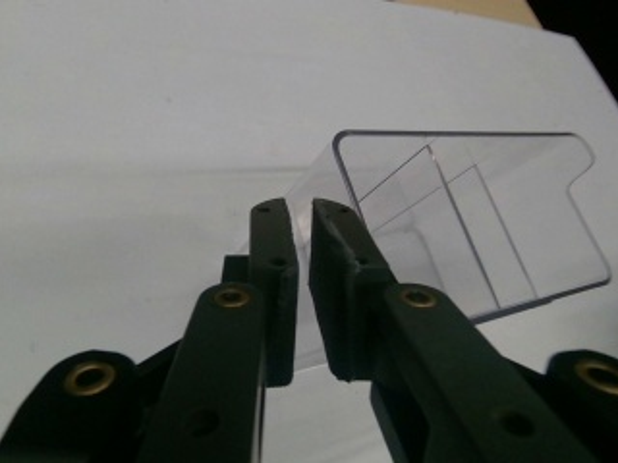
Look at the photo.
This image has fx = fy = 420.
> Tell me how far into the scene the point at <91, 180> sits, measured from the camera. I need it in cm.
18.1
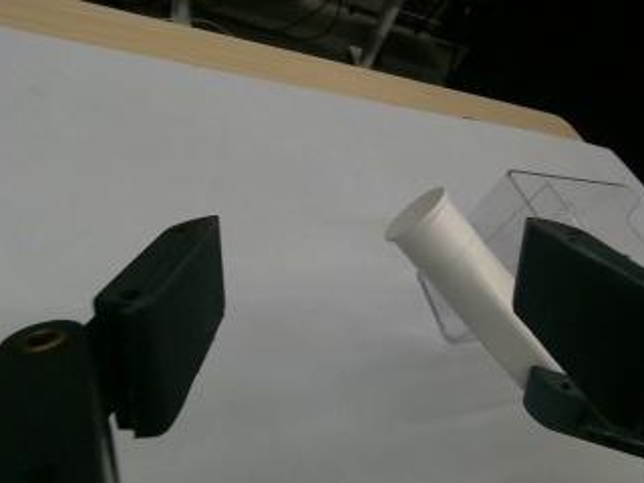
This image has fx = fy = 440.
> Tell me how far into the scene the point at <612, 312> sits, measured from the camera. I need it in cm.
7.8
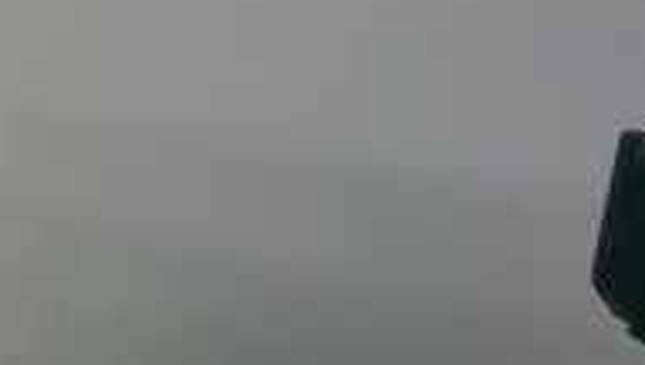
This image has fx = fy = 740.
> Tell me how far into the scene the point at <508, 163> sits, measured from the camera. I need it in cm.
17.7
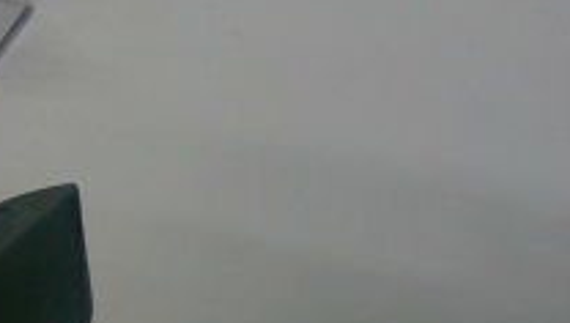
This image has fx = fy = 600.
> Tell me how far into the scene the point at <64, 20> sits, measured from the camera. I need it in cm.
22.6
